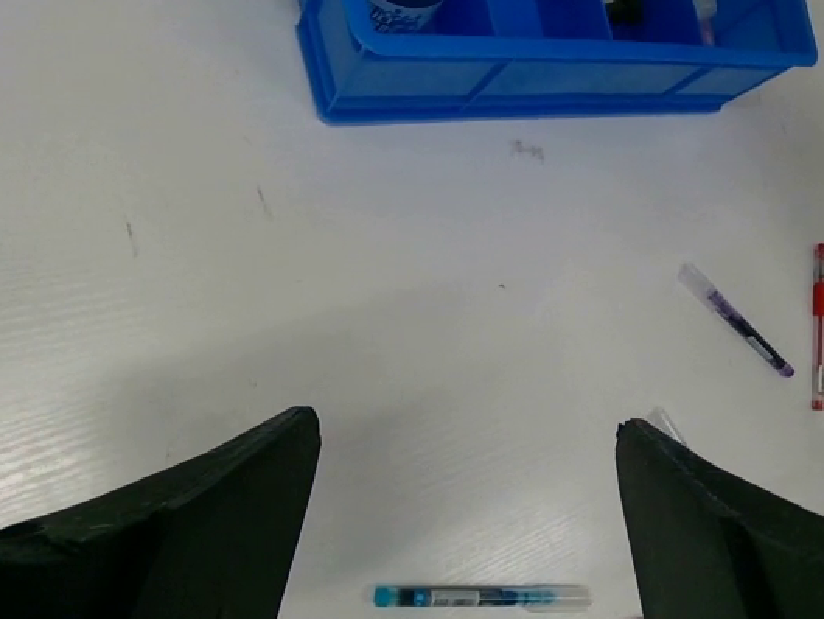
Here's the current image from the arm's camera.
[request] left/right distance from the fingertips to the blue tray at <513, 48>
Measure in cm. Leave out the unit. Count right as positive.
[reply] 1.7
[request] Which is nearer to the fingers' tips: the purple pen at <691, 276> or the blue pen at <555, 598>?
[reply] blue pen
[request] How much farther forward along the gripper's pointing direction is the blue tray at <513, 48> than the fingertips? Measure in cm. Leave out the unit.
[reply] 22.4
